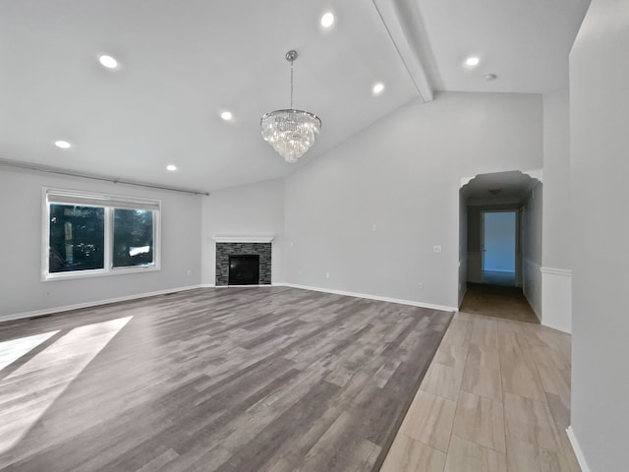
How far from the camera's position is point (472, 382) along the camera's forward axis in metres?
2.41

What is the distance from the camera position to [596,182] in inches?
53.5

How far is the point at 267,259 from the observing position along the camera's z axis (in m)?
7.09

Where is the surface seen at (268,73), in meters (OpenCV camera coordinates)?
(-0.63, -2.23, 3.56)

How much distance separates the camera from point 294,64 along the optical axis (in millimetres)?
3537

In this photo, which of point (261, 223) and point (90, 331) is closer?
point (90, 331)

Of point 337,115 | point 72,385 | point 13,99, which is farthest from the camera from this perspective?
point 337,115

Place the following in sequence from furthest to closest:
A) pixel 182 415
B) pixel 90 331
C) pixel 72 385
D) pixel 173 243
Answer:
pixel 173 243 → pixel 90 331 → pixel 72 385 → pixel 182 415

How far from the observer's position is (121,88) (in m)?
3.16

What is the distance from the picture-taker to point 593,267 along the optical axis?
1389 millimetres

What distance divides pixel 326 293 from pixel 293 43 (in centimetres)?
471

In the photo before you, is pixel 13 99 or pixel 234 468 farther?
pixel 13 99

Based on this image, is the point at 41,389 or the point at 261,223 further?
the point at 261,223

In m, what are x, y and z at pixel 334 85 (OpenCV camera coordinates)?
(0.32, -2.38, 4.10)

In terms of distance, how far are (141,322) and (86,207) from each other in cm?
277

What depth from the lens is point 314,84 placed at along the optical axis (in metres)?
3.96

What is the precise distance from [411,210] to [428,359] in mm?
2930

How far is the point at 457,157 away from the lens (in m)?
4.58

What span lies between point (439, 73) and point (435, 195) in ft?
6.40

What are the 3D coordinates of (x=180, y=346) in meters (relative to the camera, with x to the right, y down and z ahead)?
(-1.62, 1.33, 3.13)

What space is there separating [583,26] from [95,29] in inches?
153

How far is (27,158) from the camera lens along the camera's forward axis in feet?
13.5

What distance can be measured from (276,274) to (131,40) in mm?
5460
